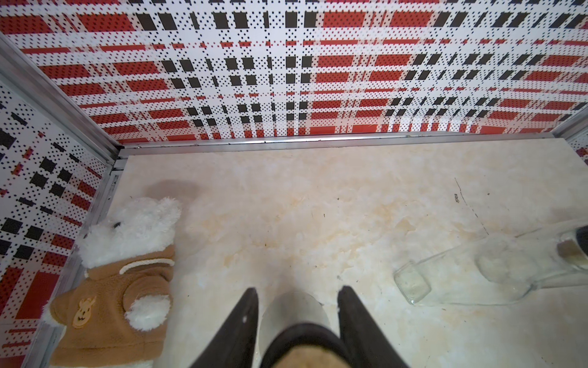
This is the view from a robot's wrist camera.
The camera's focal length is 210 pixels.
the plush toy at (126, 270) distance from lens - 0.284 m
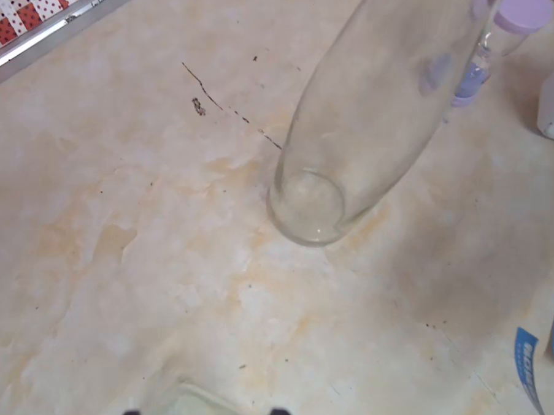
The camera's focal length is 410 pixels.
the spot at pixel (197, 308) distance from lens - 0.325 m
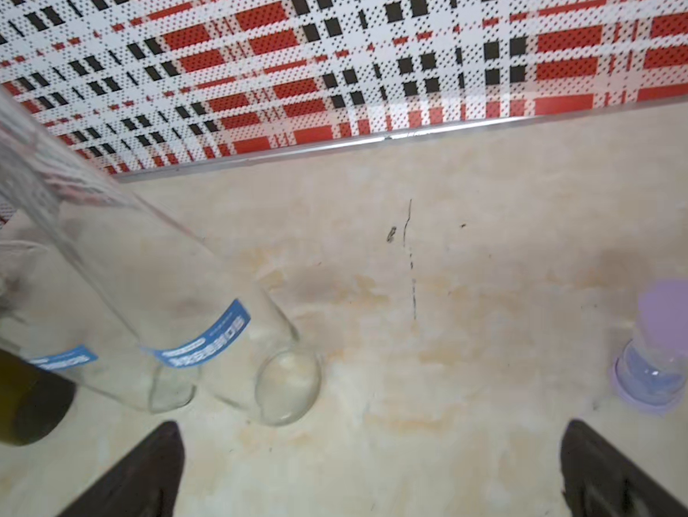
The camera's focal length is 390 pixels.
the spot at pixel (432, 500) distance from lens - 0.290 m
